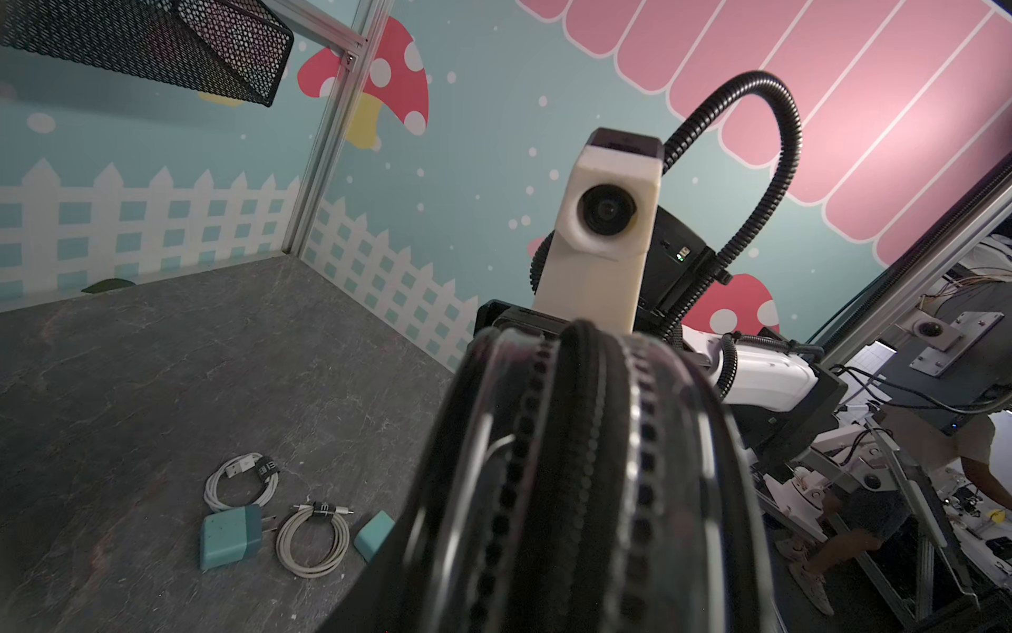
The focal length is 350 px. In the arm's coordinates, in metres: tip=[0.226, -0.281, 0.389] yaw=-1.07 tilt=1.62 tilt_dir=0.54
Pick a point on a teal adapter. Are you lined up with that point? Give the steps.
Teal adapter: at (233, 528)
Where the gripper would land, going straight down: below the picture
Error right in the picture ≈ -0.116 m
Error up in the picture ≈ 0.172 m
Picture right, in the arm's axes = (cos(yaw), sin(yaw)) = (cos(-1.07), sin(-1.07)) = (0.480, -0.877)
Picture up, in the arm's axes = (-sin(yaw), cos(yaw)) = (0.877, 0.480)
Move = error right × picture right + error up × picture up = -0.116 × (0.480, -0.877) + 0.172 × (0.877, 0.480) = (0.095, 0.184) m
Target = tip + move = (0.226, -0.281) + (0.095, 0.184) = (0.321, -0.097) m
Length of the move = √(0.095² + 0.184²) = 0.207 m
Lined up (within 0.02 m)? 0.207 ≥ 0.02, so no
